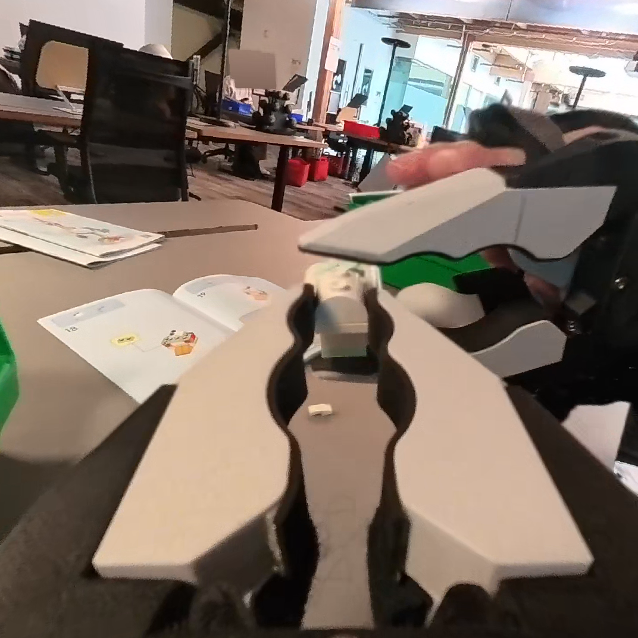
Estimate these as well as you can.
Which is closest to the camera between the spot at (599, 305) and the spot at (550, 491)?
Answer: spot at (550, 491)
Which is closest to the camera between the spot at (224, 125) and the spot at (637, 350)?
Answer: spot at (637, 350)
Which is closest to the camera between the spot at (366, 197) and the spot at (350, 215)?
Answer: spot at (350, 215)
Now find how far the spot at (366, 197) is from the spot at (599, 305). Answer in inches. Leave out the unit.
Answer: 15.9
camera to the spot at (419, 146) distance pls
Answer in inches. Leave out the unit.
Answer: 181.9
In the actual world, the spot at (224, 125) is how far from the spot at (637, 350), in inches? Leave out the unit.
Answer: 140.0
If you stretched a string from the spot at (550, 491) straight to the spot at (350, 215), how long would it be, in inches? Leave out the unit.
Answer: 4.0
